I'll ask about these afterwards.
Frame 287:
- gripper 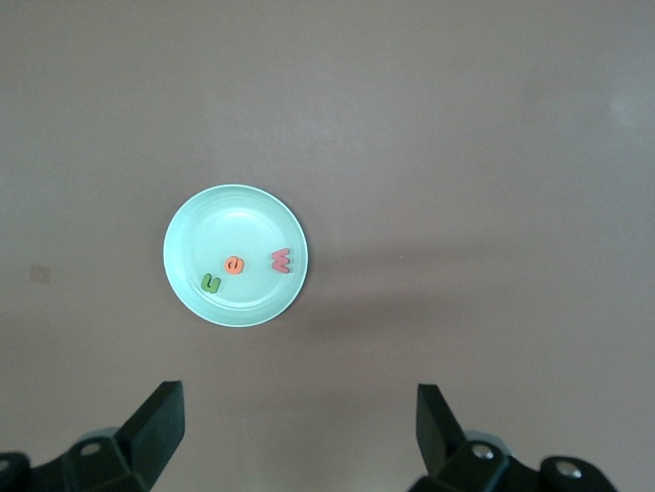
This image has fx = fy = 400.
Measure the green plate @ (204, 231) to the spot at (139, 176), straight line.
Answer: 11.9 centimetres
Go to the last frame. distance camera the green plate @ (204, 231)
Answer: 56.0 centimetres
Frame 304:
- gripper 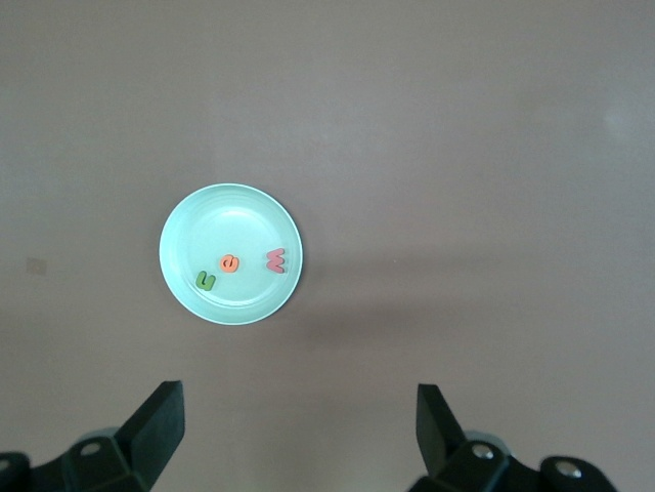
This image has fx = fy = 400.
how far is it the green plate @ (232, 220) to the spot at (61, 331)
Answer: 31.6 centimetres
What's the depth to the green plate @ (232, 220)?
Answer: 56.3 centimetres
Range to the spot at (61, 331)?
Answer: 59.4 centimetres
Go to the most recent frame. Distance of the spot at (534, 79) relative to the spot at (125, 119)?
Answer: 56.7 centimetres
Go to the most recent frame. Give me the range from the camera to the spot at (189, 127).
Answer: 54.9 centimetres
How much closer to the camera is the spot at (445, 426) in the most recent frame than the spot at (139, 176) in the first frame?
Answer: 43.6 centimetres
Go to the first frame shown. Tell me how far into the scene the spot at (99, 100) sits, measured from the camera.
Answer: 53.8 centimetres
